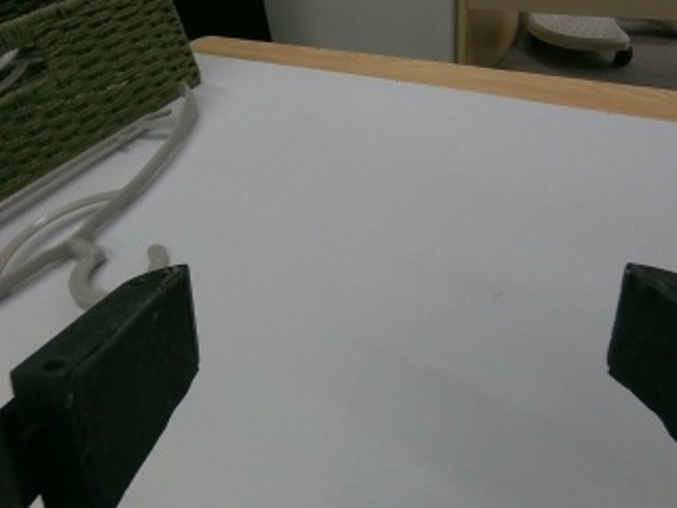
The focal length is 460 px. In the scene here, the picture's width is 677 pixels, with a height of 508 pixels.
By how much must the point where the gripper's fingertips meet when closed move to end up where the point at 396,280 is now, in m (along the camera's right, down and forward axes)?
(0.021, 0.007, 0.165)

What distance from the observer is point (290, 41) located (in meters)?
1.712

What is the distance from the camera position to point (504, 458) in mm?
195

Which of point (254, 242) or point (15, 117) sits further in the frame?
point (15, 117)

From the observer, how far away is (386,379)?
0.231m

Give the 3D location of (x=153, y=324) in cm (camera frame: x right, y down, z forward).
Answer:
(-3.1, 1.2, 7.8)

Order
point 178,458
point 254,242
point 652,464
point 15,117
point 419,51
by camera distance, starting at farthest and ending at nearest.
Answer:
point 419,51 → point 15,117 → point 254,242 → point 178,458 → point 652,464

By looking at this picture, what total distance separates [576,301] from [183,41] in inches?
18.33

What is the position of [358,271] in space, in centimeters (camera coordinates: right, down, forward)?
(1.3, 1.1, 28.7)

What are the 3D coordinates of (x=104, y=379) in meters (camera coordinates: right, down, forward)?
(-0.032, 0.018, 0.065)

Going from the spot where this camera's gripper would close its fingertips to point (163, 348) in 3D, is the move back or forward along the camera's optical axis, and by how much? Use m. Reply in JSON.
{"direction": "back", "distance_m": 0.031}

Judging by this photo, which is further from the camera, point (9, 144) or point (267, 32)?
point (267, 32)

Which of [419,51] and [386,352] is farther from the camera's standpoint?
[419,51]

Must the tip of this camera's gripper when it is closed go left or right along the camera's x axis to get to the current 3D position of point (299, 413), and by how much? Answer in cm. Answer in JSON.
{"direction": "left", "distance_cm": 3.3}

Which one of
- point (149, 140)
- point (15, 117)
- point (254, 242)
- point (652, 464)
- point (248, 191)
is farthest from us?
point (149, 140)

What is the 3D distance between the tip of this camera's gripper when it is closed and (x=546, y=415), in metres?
0.140

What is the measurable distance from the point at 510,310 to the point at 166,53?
436 mm

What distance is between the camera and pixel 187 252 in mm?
327

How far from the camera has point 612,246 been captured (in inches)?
10.50

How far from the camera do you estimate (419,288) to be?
0.270 m

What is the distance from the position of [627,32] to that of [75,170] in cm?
204.0

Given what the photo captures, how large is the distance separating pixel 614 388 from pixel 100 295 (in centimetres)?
30.2

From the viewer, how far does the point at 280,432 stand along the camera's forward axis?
0.221 m

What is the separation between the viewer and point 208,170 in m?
0.399

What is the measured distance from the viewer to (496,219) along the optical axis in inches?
11.81

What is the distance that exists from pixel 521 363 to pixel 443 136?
0.710 ft

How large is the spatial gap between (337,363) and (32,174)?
34.5 cm
